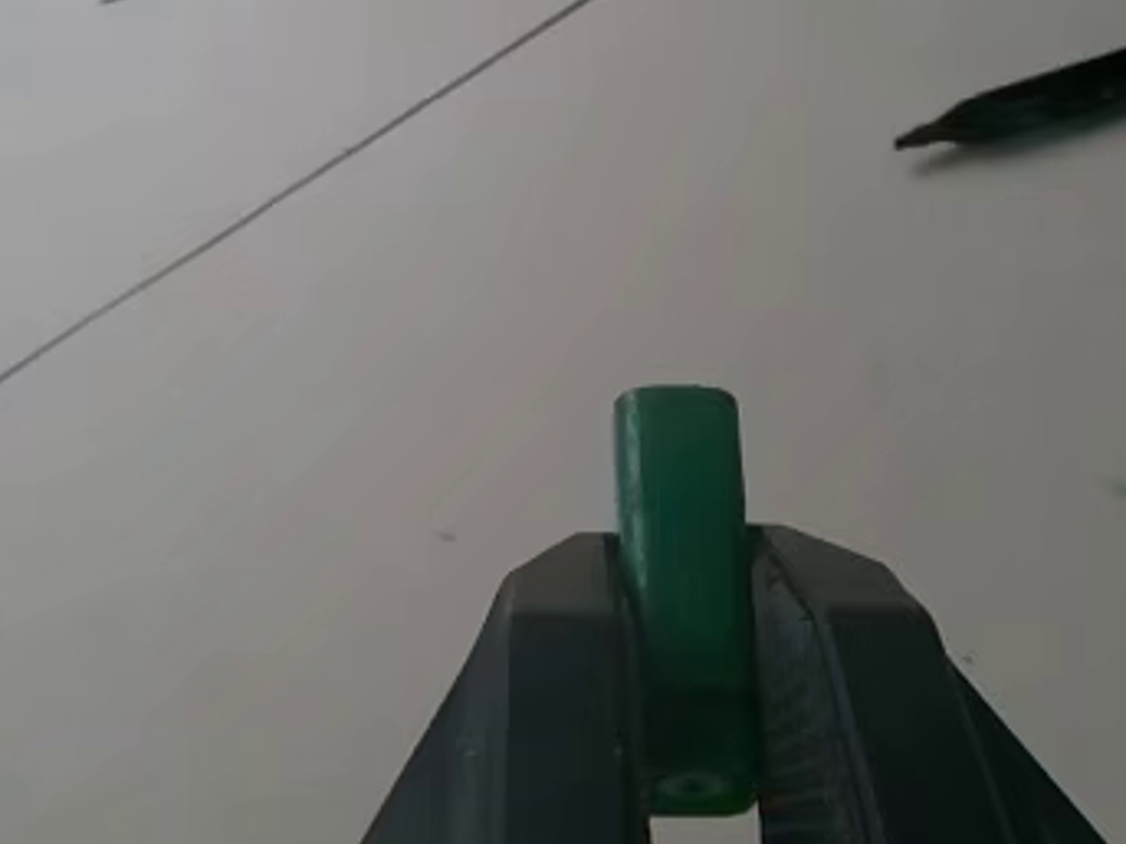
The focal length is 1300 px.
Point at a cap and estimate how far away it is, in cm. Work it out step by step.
Pixel: (681, 540)
Opposite edges: (674, 384), (698, 817)
Span in the image = √((698 - 674)² + (817 - 384)²) = 434 px
Physical span ≈ 3.3 cm
Distance from the camera = focal length × physical span / span in the image = 1300 × 3.3 / 434 = 9.9 cm
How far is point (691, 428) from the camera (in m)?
0.098
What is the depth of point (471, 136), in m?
0.302
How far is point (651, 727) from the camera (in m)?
0.089
